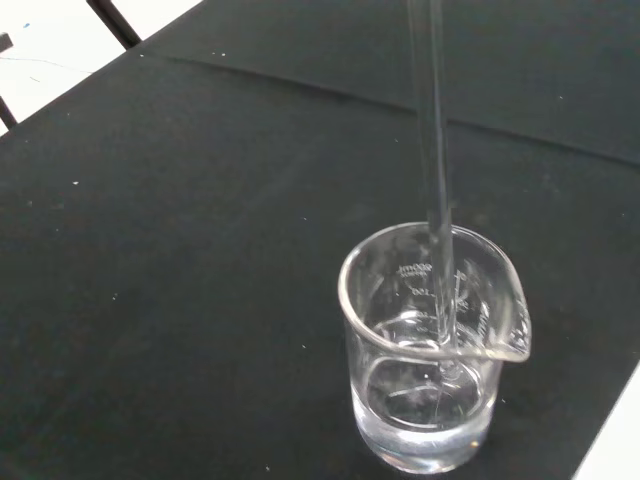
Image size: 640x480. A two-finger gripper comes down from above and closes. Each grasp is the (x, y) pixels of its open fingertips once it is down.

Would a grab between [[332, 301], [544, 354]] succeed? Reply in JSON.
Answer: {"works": true}

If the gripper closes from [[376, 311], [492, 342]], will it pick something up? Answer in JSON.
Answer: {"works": false, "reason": "too_narrow"}

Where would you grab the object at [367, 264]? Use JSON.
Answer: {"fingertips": [[318, 320], [544, 340]]}

